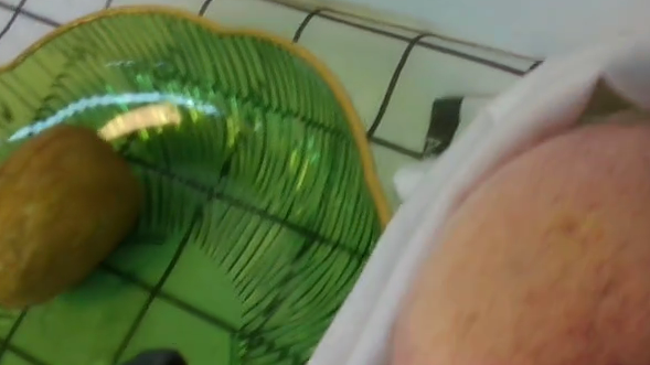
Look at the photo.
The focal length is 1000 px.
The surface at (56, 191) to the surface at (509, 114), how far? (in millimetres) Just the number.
207
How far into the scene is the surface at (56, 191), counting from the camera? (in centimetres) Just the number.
35.1
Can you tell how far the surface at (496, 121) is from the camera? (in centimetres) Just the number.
18.9
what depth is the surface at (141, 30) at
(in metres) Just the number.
0.366
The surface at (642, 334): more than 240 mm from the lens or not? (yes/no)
no
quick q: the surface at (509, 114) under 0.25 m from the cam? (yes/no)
yes
